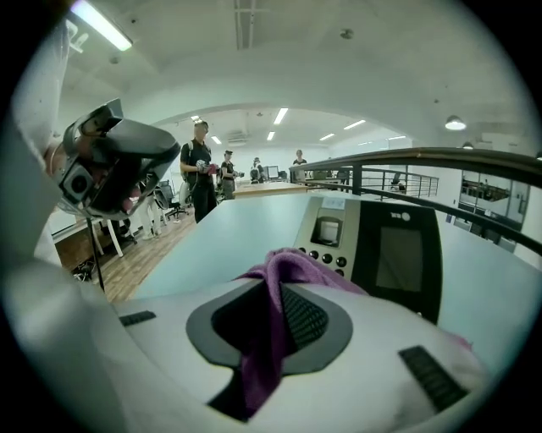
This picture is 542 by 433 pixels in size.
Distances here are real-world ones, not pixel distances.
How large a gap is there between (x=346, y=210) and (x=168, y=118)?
10.142 ft

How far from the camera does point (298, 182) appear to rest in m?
2.097

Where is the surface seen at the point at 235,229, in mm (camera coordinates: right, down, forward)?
(-103, 47, 350)

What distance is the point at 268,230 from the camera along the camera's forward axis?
333 mm

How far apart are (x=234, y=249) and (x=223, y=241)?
2.00 inches

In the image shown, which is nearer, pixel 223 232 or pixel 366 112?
pixel 223 232

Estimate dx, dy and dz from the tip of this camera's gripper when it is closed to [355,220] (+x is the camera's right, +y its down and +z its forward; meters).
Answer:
(0.097, -0.045, 0.016)

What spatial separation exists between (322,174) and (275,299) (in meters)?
2.873

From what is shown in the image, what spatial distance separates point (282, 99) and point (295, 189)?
179.9 cm

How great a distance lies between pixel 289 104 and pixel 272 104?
0.306 m

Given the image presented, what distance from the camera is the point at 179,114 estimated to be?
5.386 feet

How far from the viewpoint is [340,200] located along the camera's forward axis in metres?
0.143

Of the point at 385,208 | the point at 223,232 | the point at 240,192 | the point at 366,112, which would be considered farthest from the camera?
the point at 366,112

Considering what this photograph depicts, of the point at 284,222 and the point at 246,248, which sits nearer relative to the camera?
the point at 246,248

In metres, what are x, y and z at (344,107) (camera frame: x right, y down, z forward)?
(1.479, -2.151, 1.950)

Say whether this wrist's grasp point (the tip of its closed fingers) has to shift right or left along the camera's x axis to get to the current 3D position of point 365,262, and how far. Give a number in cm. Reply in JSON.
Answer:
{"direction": "right", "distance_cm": 9.3}

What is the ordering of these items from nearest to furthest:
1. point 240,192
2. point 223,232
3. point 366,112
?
point 223,232
point 240,192
point 366,112

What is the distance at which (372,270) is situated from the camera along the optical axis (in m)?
0.092

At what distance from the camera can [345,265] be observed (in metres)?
0.104

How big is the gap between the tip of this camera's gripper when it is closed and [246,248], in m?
0.155

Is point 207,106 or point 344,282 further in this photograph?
point 207,106

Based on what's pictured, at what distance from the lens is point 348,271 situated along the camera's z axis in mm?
100

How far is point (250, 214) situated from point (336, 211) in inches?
14.76

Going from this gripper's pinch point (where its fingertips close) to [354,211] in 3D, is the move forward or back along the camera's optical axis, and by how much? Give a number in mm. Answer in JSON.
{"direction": "forward", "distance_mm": 22}

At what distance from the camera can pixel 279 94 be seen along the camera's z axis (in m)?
1.764

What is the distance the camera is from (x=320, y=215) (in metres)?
0.144

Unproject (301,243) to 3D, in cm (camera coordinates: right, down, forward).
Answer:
(3.2, 3.3, 13.5)
